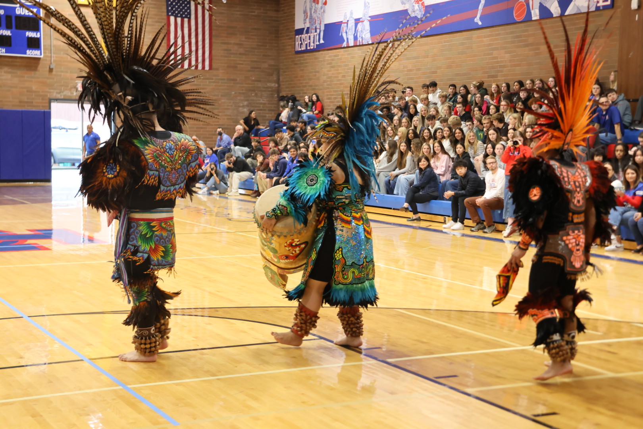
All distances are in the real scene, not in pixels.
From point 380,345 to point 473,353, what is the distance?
0.64m

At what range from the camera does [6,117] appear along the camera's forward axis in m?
19.3

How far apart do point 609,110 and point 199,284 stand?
840 cm

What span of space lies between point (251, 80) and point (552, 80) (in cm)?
1301

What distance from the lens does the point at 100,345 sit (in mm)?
4793

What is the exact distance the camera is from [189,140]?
4516mm

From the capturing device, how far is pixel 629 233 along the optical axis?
9.36 m

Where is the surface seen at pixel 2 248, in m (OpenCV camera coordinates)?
(-4.07, 0.43, 8.89)

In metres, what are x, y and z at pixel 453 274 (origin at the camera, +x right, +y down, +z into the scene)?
(1.45, 0.65, 7.62)

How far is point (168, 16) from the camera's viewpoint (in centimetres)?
2194

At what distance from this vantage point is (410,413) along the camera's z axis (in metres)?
3.61

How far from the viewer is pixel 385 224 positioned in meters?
12.1

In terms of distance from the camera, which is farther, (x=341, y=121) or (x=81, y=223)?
(x=81, y=223)

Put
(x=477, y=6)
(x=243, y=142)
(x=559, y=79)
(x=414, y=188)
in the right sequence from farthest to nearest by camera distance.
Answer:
1. (x=243, y=142)
2. (x=477, y=6)
3. (x=414, y=188)
4. (x=559, y=79)

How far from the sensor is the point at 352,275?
4562mm

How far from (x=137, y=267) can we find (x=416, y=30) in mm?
14729

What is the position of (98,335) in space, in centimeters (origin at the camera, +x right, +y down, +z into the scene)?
(-162, 87, 505)

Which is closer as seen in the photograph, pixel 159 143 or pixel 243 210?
pixel 159 143

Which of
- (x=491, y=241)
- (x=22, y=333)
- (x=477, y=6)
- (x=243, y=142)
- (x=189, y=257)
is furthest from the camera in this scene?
(x=243, y=142)

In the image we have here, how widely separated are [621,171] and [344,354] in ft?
22.5

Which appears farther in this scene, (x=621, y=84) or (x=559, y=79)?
(x=621, y=84)

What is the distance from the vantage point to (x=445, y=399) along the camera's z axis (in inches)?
151

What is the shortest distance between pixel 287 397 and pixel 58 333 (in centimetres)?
211
